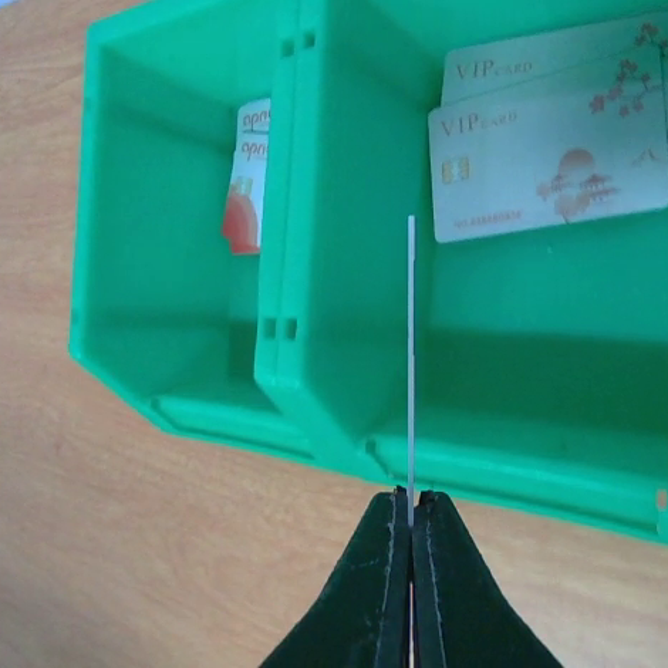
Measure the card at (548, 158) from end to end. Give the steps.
True size: about 8.4 cm
Edges: (432, 174), (666, 142)
Apparent size = sqrt((666 - 432)^2 + (174 - 142)^2) = 236 px
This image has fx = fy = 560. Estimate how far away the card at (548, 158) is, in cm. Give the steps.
Distance = focal length * true size / apparent size = 560 * 8.4 / 236 = 19.9 cm
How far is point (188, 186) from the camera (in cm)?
26.9
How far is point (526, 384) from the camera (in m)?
0.211
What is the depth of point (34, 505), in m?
0.394
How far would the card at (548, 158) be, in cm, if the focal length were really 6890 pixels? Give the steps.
Distance = focal length * true size / apparent size = 6890 * 8.4 / 236 = 245.2 cm
